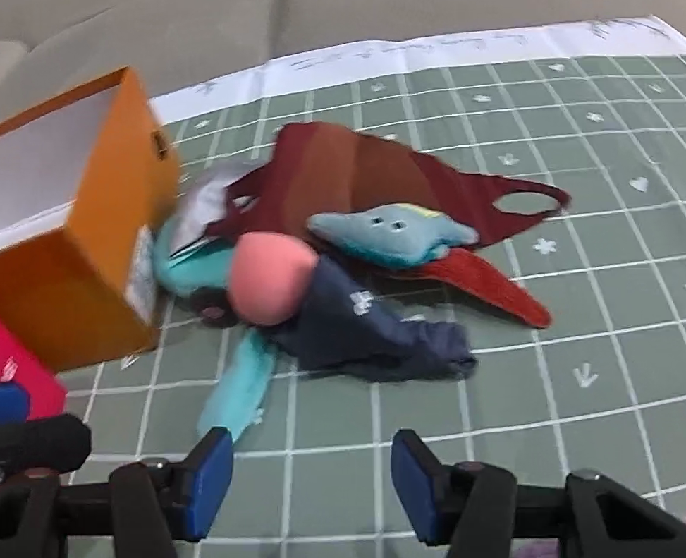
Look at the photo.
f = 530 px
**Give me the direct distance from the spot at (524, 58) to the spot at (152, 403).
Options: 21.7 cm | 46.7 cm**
46.7 cm

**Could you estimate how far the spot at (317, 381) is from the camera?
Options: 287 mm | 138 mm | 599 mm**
287 mm

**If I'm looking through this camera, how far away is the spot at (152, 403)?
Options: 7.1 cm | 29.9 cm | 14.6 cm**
29.9 cm

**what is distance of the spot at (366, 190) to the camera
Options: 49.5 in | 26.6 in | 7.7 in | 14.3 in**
14.3 in

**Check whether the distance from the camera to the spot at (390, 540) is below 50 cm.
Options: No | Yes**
Yes

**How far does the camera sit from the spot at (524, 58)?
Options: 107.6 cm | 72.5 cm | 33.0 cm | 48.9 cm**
48.9 cm

